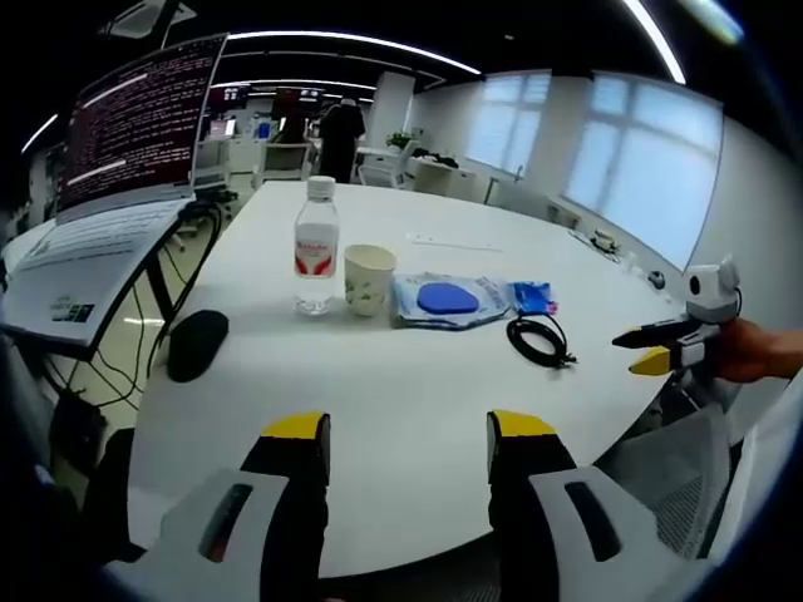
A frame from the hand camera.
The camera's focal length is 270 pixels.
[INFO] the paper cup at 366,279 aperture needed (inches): 2.3
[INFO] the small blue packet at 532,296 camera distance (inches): 19.6
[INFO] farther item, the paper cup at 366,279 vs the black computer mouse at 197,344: paper cup
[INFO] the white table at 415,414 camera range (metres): 0.249
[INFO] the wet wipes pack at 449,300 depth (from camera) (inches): 16.4
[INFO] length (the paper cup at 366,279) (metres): 0.099
